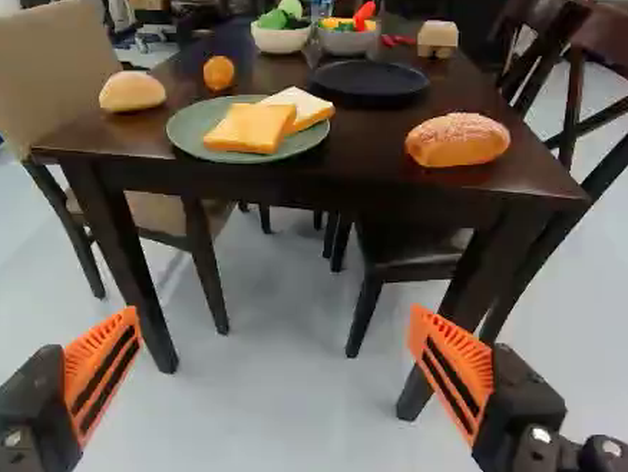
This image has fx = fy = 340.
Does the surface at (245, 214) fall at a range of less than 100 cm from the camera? no
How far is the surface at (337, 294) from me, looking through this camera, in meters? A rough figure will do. 1.18 m
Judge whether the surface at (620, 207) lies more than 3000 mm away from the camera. no
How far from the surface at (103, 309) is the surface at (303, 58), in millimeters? 977 mm
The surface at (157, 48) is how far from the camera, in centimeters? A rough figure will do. 368 cm
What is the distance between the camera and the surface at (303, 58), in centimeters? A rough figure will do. 91 cm
